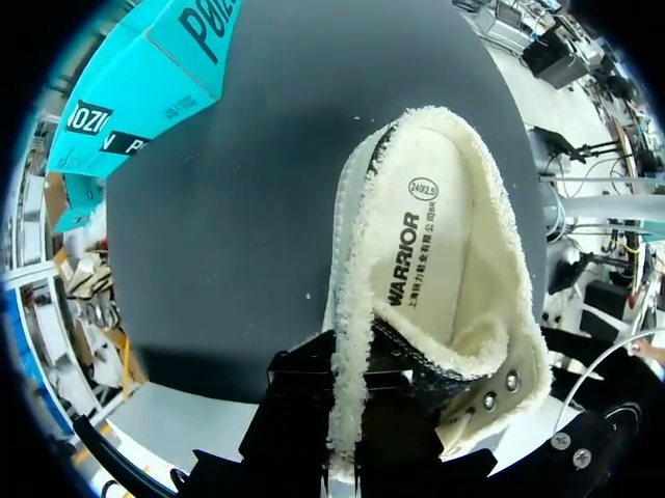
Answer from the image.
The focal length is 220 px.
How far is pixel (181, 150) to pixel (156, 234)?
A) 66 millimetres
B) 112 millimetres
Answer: B
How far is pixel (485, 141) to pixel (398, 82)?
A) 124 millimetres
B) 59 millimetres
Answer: A
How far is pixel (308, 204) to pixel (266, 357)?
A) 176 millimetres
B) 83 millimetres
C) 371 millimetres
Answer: A
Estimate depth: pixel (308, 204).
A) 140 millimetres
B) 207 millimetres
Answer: B
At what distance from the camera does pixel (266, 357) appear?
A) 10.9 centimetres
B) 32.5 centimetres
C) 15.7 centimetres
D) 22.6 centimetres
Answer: D
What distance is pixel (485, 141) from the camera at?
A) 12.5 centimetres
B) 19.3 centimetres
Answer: B
